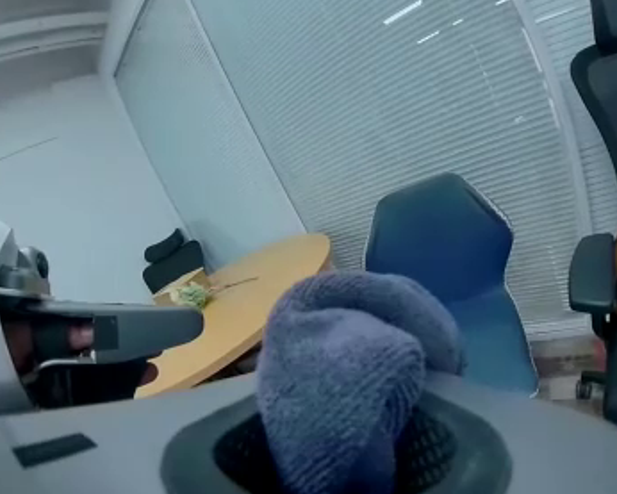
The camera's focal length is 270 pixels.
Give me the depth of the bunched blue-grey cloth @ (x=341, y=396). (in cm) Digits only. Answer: 7.0
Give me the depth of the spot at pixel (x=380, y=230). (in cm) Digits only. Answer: 79.8
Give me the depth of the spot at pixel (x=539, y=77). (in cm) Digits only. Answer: 46.6
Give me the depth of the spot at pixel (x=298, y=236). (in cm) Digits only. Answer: 114.3
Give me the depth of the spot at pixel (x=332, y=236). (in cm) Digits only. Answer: 117.6
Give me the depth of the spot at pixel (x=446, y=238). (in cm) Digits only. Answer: 69.0
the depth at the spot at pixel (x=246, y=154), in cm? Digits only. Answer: 120.0
